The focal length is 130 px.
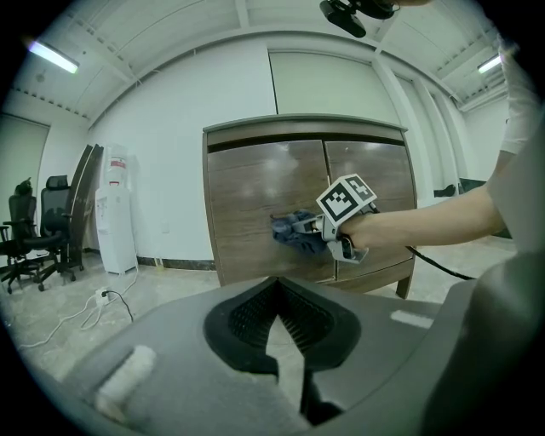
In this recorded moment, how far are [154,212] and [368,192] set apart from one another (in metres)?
1.431

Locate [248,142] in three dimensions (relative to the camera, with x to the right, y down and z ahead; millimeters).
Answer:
(-79, -223, 355)

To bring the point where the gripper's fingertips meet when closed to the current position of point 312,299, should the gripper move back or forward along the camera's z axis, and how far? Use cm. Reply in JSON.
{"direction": "back", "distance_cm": 4.1}

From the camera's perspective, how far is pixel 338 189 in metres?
0.207

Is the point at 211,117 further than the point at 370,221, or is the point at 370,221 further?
the point at 211,117

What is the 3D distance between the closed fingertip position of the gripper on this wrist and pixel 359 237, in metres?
0.183

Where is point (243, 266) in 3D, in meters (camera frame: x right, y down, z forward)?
(-0.093, 0.158, 0.373)

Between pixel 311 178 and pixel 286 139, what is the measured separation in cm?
14.2

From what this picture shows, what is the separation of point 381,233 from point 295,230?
0.642 feet

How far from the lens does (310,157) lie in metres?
0.353

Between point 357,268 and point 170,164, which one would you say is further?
point 170,164

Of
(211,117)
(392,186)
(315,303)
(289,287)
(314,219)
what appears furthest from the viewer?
(211,117)

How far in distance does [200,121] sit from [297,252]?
1.244m

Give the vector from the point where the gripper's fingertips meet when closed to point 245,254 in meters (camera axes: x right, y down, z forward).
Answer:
(-0.094, 0.062, 0.261)

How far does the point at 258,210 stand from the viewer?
1.192 feet

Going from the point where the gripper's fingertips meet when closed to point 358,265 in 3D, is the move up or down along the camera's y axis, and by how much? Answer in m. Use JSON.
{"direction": "down", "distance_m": 0.110}

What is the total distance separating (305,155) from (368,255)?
1.250 feet

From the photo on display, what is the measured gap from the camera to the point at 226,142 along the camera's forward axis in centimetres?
35.3

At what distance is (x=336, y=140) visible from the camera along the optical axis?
350 mm

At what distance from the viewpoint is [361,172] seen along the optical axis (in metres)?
0.351

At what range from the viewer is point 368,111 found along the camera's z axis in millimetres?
974

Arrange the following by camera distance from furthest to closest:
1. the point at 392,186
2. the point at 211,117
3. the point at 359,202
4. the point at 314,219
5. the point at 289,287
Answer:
1. the point at 211,117
2. the point at 392,186
3. the point at 314,219
4. the point at 359,202
5. the point at 289,287

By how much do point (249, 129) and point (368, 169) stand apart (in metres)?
0.401

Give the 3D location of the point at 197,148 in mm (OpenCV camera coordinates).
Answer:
(-616, -539, 867)

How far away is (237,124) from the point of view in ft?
1.125

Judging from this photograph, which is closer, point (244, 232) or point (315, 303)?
point (315, 303)

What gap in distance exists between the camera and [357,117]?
0.326 meters
